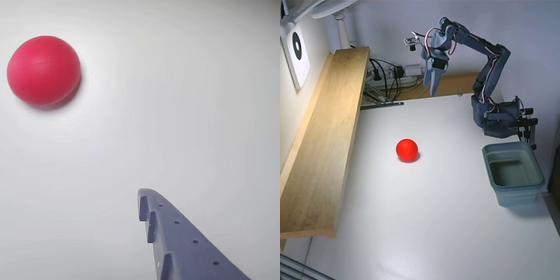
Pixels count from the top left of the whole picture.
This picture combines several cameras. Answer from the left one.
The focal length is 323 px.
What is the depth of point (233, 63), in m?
0.29
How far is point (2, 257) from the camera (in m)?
0.27
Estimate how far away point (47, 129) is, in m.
0.28
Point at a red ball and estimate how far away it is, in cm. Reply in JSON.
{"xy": [44, 70], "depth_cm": 22.4}
